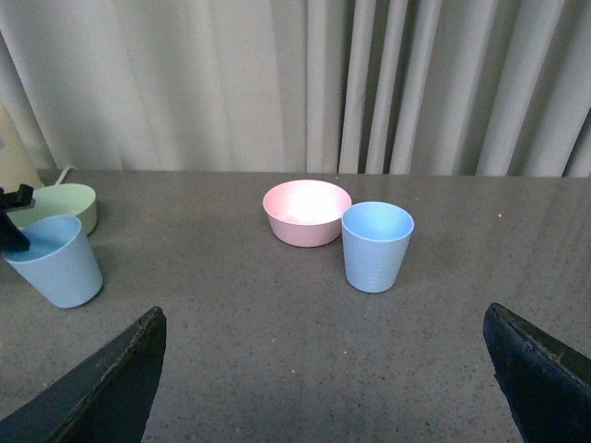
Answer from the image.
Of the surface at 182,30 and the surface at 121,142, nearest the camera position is the surface at 182,30.
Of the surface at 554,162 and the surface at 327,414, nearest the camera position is the surface at 327,414.
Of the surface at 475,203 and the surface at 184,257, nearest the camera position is the surface at 184,257.
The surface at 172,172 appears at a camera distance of 730mm.
